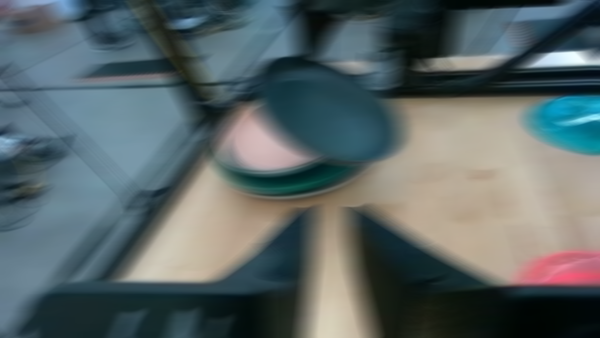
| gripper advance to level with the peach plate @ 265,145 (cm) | 39.8 |
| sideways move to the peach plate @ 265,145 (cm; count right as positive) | -7.3 |
